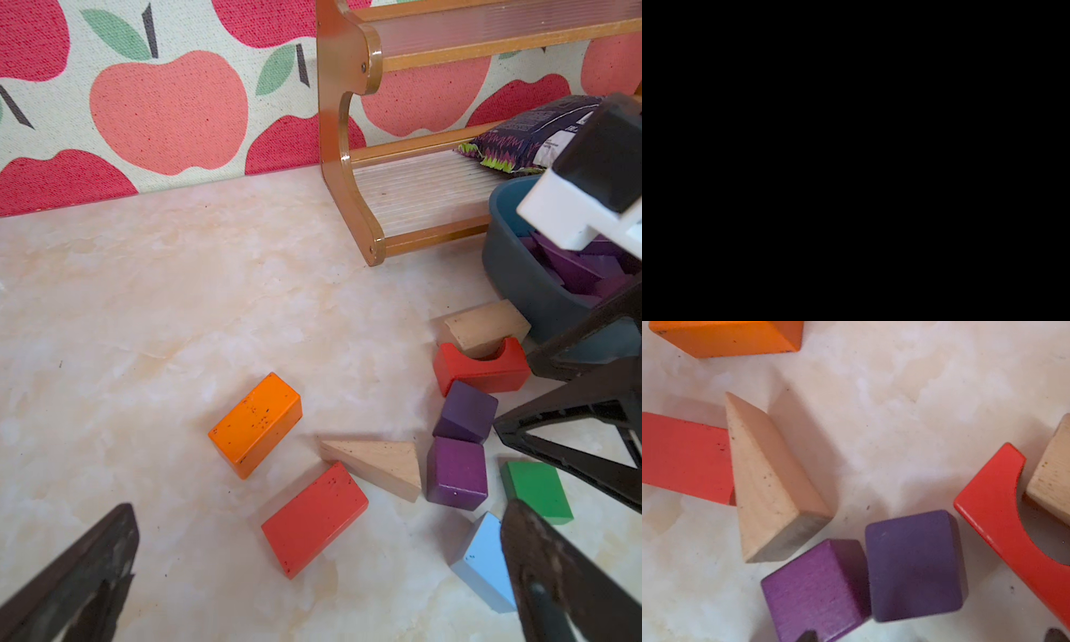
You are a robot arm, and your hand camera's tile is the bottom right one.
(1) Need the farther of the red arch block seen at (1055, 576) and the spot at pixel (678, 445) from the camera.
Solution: spot at pixel (678, 445)
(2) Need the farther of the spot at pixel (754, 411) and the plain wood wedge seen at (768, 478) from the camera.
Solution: spot at pixel (754, 411)
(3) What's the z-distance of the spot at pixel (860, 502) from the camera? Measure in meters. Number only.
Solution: 0.165
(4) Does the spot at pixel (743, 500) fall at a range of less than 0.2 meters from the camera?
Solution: Yes
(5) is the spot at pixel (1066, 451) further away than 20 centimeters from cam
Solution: No
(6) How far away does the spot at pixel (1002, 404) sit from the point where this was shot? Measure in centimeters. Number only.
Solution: 14.9
